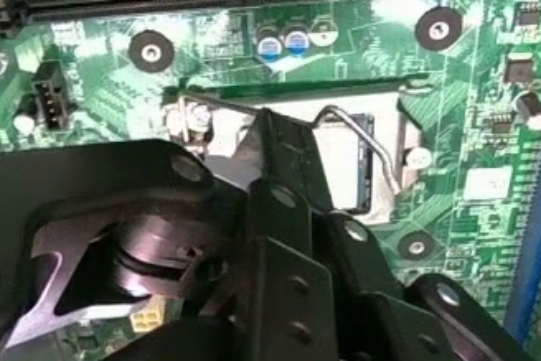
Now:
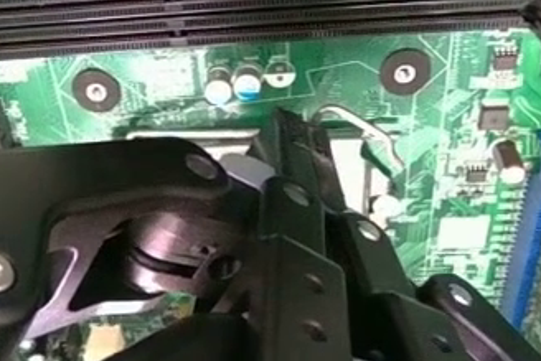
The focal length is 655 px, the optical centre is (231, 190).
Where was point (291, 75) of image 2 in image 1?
[333, 33]
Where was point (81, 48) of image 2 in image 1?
[141, 9]
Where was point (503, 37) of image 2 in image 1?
out of view
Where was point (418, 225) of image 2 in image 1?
[446, 177]
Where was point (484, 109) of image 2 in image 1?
[510, 63]
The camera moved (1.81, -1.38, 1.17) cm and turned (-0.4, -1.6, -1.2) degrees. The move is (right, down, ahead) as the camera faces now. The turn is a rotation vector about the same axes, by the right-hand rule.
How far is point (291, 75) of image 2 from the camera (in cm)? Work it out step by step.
Same point in image 1: (333, 33)
Lens distortion: small
Without the rotation = (333, 33) rotated by (0.4, 1.6, 1.2) degrees = (355, 30)
Shift in x = 355 - 291 = 64 px
Pixels from centre = 355 - 231 = 124 px
Depth = (focal length * move right - pixels from centre * move ahead) / shift = (655 * 1.81 - 124 * 1.17) / 64 = (1185.55 - 145.08) / 64 = 1040.47 / 64 = 16.3 cm
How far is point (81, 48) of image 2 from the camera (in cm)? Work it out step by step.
Same point in image 1: (141, 9)
Lens distortion: small
Without the rotation = (141, 9) rotated by (0.4, 1.6, 1.2) degrees = (163, 3)
Shift in x = 163 - 81 = 82 px
Pixels from centre = 163 - 231 = -68 px
Depth = (focal length * move right - pixels from centre * move ahead) / shift = (655 * 1.81 - (-68) * 1.17) / 82 = (1185.55 - (-79.56)) / 82 = 1265.11 / 82 = 15.4 cm
